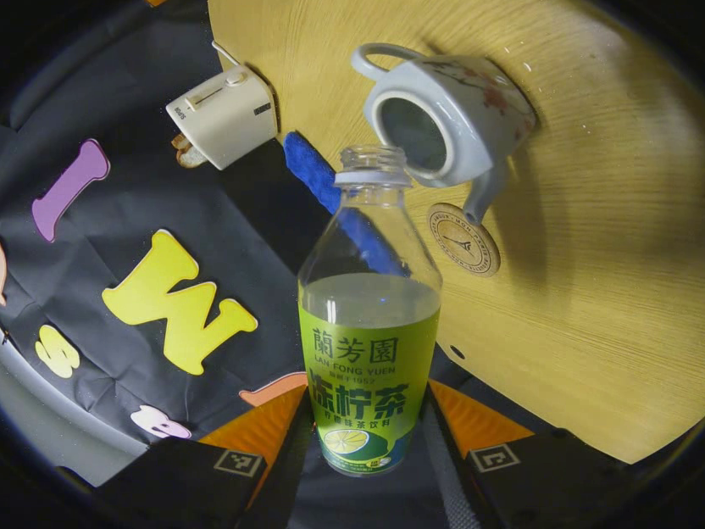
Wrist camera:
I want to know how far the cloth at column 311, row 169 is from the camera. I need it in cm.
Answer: 44.2
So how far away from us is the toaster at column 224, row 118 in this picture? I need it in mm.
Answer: 311
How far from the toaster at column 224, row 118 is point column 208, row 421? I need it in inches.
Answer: 36.1
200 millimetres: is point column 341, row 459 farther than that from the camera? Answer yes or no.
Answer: no
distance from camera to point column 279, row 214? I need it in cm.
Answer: 57.6
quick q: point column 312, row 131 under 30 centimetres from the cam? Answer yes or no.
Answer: no
